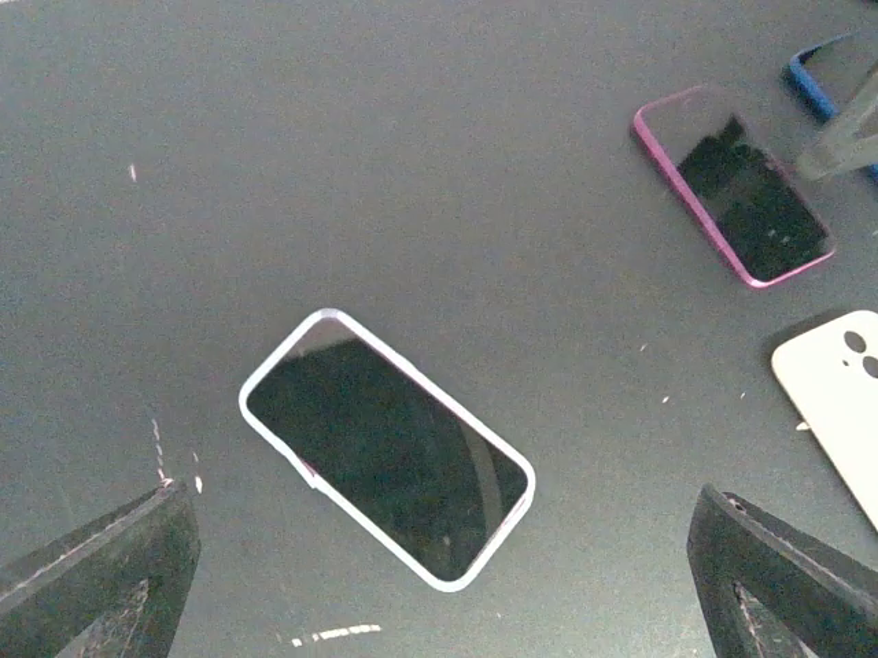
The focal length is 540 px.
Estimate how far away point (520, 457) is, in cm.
28.0
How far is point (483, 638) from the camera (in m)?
0.259
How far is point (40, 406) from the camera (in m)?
0.289
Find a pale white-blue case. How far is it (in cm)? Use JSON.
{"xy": [387, 446], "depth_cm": 27.9}
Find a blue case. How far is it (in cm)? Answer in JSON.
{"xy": [832, 63], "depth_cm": 40.5}
